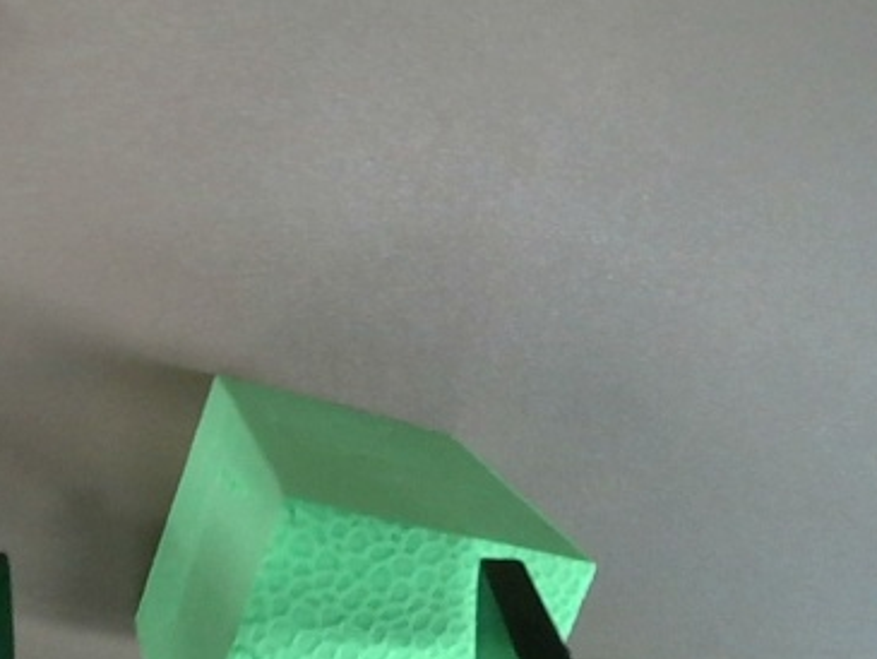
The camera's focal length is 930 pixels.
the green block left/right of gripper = right
